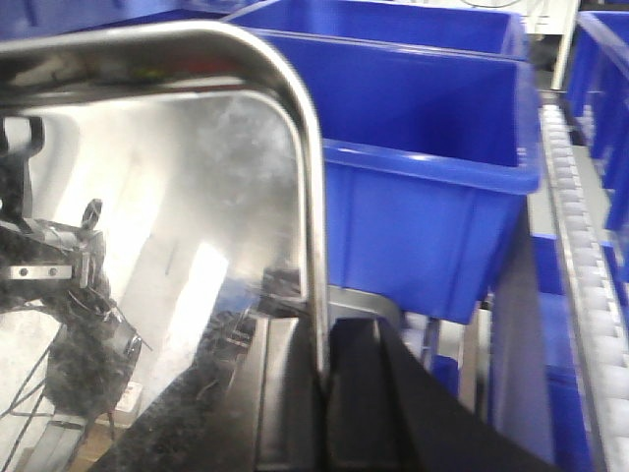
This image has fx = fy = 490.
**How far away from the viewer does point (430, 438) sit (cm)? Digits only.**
7.1

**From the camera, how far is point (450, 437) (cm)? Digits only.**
7.2

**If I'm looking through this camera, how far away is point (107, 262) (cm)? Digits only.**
15.9

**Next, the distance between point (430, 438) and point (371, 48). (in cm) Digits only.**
64.3

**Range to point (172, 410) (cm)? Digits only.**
15.1

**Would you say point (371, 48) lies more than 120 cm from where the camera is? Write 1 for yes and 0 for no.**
0

